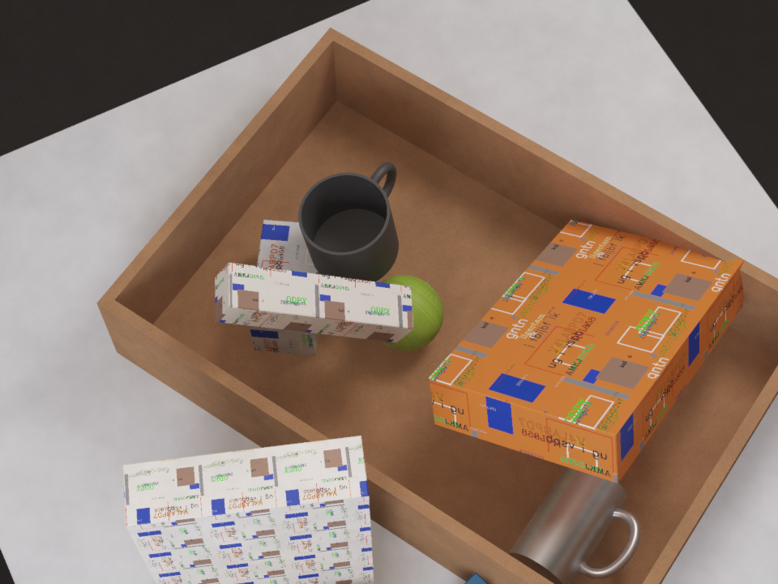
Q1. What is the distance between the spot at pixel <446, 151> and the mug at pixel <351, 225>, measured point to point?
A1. 0.17 meters

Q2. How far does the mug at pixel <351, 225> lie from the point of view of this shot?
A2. 1.59 meters

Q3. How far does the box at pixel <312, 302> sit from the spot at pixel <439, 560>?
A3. 0.28 meters

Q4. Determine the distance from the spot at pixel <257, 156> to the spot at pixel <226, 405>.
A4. 0.28 meters

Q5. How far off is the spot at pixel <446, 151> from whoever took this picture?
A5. 1.69 meters

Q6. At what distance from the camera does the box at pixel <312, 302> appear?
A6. 1.47 meters

